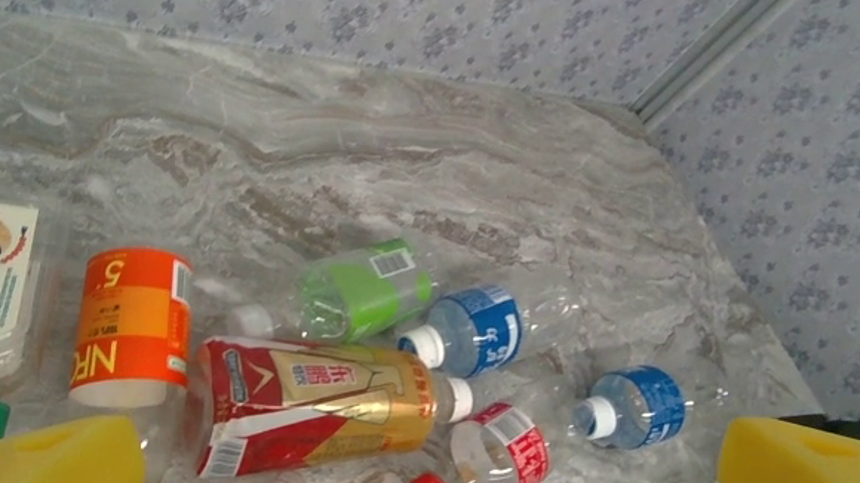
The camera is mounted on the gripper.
To grab the green label located at (381, 286), do I steer left or right?
1. right
2. left
-> 2
In 3D, how far are the fingertips from the blue-labelled bottle located at (481, 326)?
1. 613 millimetres
2. 328 millimetres
-> 2
Along the approach direction, how far is the green label located at (381, 286) past the fingertips?
1. 1295 millimetres
2. 277 millimetres
3. 463 millimetres
4. 775 millimetres
-> 2
